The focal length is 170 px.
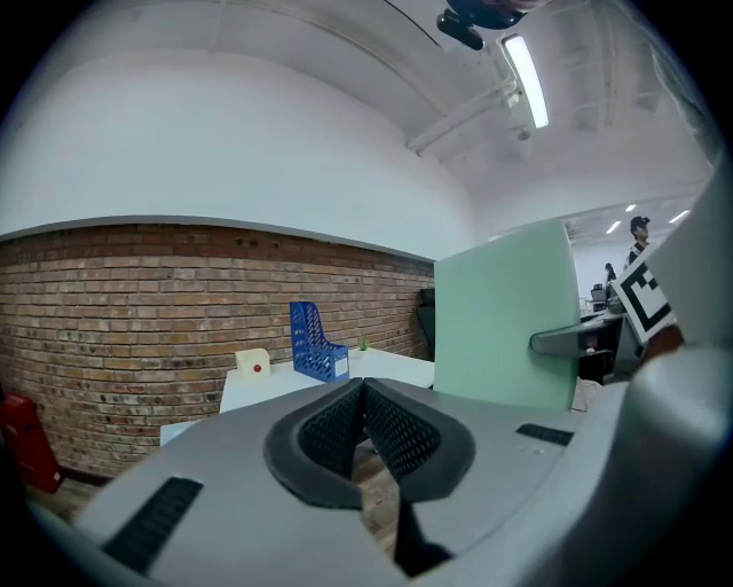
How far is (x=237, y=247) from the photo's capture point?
2.408 feet

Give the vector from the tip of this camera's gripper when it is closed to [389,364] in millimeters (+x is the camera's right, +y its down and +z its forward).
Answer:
(107, 273, 660)

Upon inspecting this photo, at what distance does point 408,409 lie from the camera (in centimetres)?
6.8

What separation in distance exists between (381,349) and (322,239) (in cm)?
87.5

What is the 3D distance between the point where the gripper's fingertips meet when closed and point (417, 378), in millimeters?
588

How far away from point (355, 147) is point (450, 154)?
1.872m

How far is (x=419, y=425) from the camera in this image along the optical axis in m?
0.061

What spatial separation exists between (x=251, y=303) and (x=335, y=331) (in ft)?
1.637

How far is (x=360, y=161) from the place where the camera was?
1.106 meters

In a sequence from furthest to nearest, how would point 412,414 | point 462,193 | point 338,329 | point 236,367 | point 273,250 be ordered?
point 462,193
point 338,329
point 273,250
point 236,367
point 412,414

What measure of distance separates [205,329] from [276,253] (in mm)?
515

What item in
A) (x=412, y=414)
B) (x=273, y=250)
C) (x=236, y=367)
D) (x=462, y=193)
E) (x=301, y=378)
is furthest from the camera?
(x=462, y=193)

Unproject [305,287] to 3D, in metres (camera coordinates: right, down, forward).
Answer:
(-0.339, -0.039, 0.945)

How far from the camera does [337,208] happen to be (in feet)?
3.132

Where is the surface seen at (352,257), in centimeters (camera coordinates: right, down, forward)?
(-9.0, -25.1, 116.2)

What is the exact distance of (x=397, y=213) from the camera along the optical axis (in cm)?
131.1

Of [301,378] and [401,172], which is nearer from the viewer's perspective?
[301,378]

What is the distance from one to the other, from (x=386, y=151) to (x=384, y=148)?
0.041 m

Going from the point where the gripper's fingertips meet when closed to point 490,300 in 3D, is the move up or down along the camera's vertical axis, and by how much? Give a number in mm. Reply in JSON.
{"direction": "up", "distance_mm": 45}

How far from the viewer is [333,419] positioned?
0.244 ft

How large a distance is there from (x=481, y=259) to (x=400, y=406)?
0.722 feet

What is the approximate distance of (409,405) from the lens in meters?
0.072

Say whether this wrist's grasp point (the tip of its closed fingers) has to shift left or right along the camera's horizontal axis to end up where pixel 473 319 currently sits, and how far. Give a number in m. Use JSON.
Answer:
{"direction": "right", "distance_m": 0.138}

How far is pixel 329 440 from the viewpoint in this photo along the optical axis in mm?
68

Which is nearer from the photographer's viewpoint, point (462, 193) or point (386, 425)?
point (386, 425)

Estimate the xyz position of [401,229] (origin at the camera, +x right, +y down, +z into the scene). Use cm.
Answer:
(28.7, -51.3, 131.4)

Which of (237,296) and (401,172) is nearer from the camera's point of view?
(237,296)
